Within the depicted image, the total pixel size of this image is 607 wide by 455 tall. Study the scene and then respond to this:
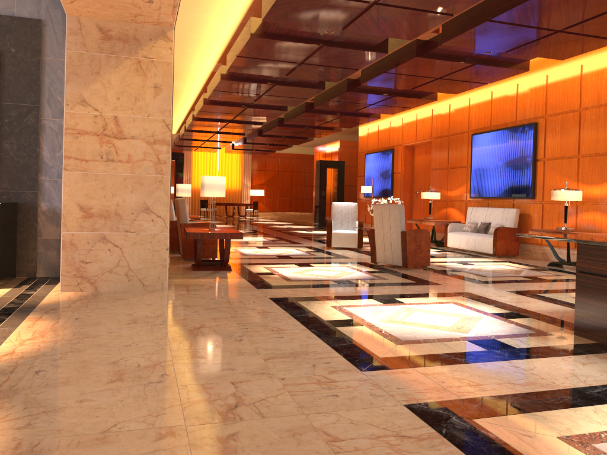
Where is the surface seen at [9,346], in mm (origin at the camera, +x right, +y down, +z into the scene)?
(-1857, 886, 3315)

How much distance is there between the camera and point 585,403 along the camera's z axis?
2.64 metres

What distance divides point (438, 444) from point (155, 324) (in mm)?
2493

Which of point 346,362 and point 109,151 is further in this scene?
point 109,151

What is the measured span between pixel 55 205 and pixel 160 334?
3.22m

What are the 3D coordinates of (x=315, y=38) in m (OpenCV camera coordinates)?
(0.17, -2.48, 7.74)

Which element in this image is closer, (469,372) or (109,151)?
(469,372)

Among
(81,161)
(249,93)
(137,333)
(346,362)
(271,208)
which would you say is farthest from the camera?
(271,208)

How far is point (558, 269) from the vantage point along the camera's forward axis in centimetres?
834

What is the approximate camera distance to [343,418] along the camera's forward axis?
2367 millimetres

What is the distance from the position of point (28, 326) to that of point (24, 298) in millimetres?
1144

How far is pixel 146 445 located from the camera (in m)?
2.05

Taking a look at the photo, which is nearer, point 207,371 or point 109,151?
point 207,371

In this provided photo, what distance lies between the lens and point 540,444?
216cm

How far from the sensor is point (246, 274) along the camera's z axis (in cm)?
684

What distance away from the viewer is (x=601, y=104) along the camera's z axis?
860 cm

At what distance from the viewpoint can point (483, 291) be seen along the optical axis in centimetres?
600

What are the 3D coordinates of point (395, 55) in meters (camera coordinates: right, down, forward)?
(1.56, -2.57, 8.95)

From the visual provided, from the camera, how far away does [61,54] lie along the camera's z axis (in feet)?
20.1

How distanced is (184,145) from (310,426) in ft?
72.4

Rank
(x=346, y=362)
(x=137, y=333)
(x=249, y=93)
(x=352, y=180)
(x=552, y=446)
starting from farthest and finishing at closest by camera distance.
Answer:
(x=352, y=180) > (x=249, y=93) > (x=137, y=333) > (x=346, y=362) > (x=552, y=446)

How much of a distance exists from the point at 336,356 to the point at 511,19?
201 inches

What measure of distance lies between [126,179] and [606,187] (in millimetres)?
7362
